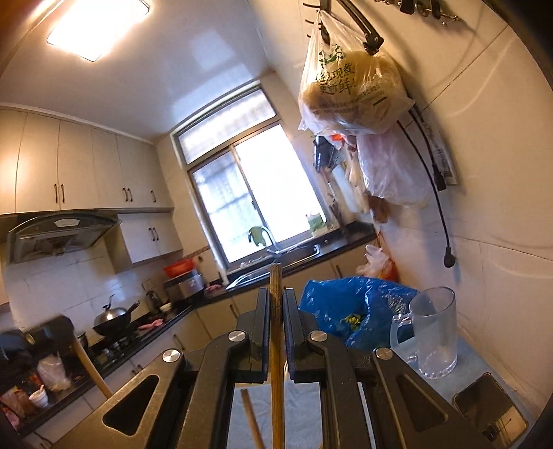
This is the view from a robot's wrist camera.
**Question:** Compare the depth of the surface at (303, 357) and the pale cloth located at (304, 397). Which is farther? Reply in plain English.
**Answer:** The more distant is the pale cloth located at (304, 397).

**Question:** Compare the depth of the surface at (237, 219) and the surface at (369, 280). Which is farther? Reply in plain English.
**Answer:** The more distant is the surface at (237, 219).

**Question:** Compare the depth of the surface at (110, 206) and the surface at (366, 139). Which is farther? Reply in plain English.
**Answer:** The more distant is the surface at (110, 206).

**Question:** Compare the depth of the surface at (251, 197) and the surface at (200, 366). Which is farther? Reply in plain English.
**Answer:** The more distant is the surface at (251, 197).

